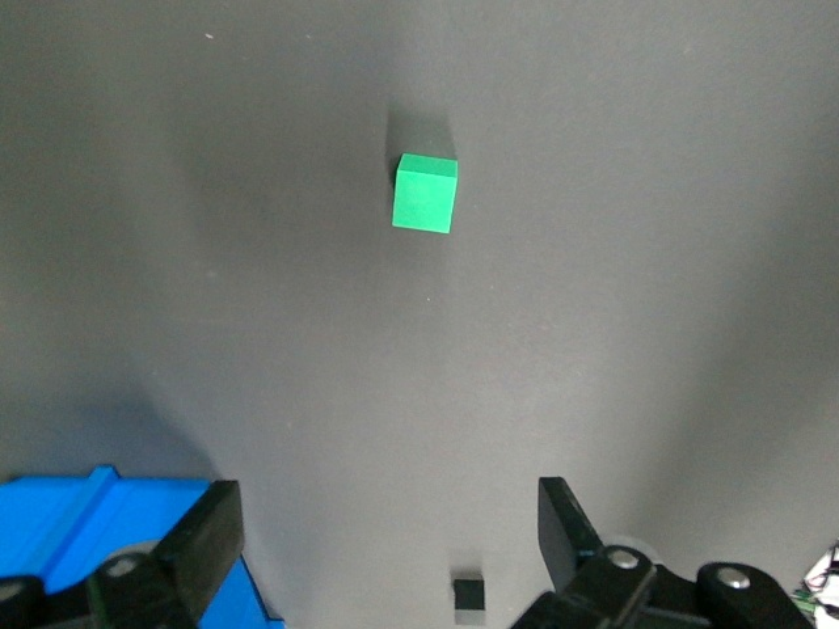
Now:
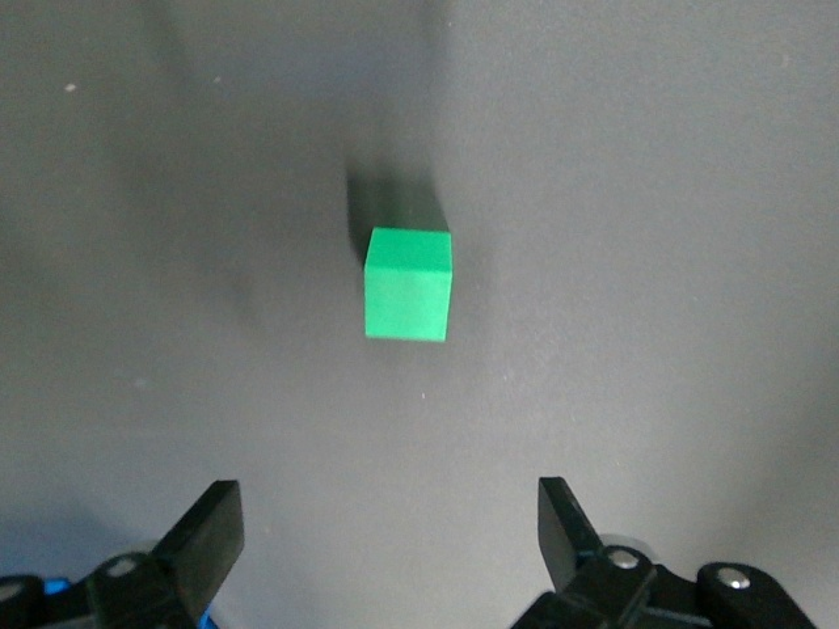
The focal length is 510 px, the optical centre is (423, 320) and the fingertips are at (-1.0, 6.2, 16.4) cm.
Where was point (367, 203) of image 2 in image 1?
[401, 134]
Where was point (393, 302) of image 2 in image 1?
[414, 203]
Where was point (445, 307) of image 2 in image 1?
[450, 210]
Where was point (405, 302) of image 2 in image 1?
[422, 203]
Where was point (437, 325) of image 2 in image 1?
[444, 222]
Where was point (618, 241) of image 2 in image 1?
[577, 175]
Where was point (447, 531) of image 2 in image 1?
[438, 435]
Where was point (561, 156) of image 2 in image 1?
[538, 107]
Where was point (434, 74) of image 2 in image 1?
[453, 42]
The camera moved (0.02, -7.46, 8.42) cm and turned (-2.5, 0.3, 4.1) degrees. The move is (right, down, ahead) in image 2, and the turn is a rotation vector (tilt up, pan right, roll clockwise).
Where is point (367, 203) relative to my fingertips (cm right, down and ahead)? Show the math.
Same point in image 1: (401, 134)
Lens distortion: small
Corrected for the turn = (401, 134) rotated by (2.5, -0.3, -4.1) degrees = (384, 111)
Parallax in y = 111 − 203 = -92 px
Pixels from centre = 111 − 320 = -209 px
Depth = (focal length × move down − pixels from centre × move ahead) ÷ parallax = (510 × (-7.46) − (-209) × 8.42) ÷ (-92) = (-3804.6 − (-1759.78)) ÷ (-92) = -2044.82 ÷ (-92) = 22.2 cm
Right of the camera = (x − centre x) × depth ÷ focal length = (367 − 423) × 22.2 ÷ 510 = -2.4 cm
Down from the camera = (y − centre y) × depth ÷ focal length = (203 − 320) × 22.2 ÷ 510 = -5.1 cm
From the fingertips = (right, down, depth) − fingertips = (-2.4, -5.1, 22.2) − (-1.0, 6.2, 16.4) = (-1.4, -11.3, 5.8) cm
Between the fingers? no
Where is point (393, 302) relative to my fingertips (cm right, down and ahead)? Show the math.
Same point in image 1: (414, 203)
Lens distortion: small
Corrected for the turn = (414, 203) rotated by (2.5, -0.3, -4.1) degrees = (402, 180)
Parallax in y = 180 − 302 = -122 px
Pixels from centre = 180 − 320 = -140 px
Depth = (focal length × move down − pixels from centre × move ahead) ÷ parallax = (510 × (-7.46) − (-140) × 8.42) ÷ (-122) = (-3804.6 − (-1178.8)) ÷ (-122) = -2625.8 ÷ (-122) = 21.5 cm
Right of the camera = (x − centre x) × depth ÷ focal length = (393 − 423) × 21.5 ÷ 510 = -1.3 cm
Down from the camera = (y − centre y) × depth ÷ focal length = (302 − 320) × 21.5 ÷ 510 = -0.8 cm
From the fingertips = (right, down, depth) − fingertips = (-1.3, -0.8, 21.5) − (-1.0, 6.2, 16.4) = (-0.3, -7.0, 5.1) cm
Between the fingers? no
